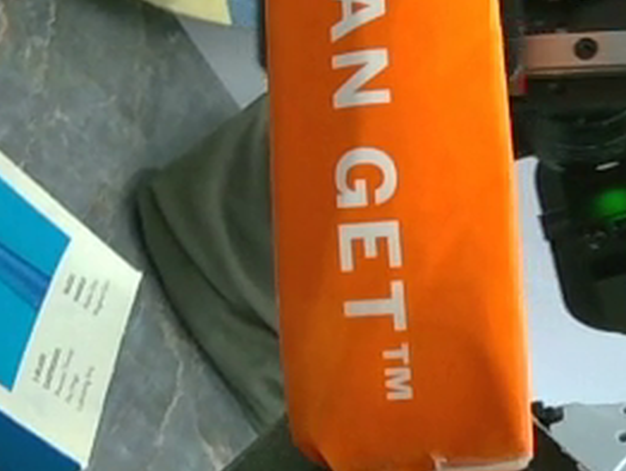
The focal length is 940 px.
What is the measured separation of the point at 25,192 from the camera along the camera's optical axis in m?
0.422

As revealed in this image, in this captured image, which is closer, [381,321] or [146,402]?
[381,321]

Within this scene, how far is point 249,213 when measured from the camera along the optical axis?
52.4cm

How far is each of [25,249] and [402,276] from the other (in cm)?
34.8

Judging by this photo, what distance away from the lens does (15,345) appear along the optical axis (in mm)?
380

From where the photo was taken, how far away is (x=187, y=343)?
0.527m

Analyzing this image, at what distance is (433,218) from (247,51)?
0.664 meters

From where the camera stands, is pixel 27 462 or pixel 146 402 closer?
pixel 27 462

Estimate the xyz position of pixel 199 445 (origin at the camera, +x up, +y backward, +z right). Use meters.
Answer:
(-0.109, -0.496, -0.058)

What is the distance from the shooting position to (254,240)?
0.520 metres

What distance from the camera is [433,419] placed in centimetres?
8.4

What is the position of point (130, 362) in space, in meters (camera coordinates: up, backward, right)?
(-0.063, -0.483, -0.090)

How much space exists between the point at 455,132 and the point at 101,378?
1.138ft

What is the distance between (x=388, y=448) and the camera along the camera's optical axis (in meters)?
0.085

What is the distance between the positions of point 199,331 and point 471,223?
447 mm

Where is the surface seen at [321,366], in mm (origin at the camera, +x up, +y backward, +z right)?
(-12, -87, 1)

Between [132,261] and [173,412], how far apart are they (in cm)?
8.6

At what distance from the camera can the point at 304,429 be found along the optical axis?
8.8cm

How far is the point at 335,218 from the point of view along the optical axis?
3.47 inches

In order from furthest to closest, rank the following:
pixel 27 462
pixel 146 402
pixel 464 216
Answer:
pixel 146 402 > pixel 27 462 > pixel 464 216

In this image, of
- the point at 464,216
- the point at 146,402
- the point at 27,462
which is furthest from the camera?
the point at 146,402

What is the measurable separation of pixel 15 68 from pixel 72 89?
0.134 ft
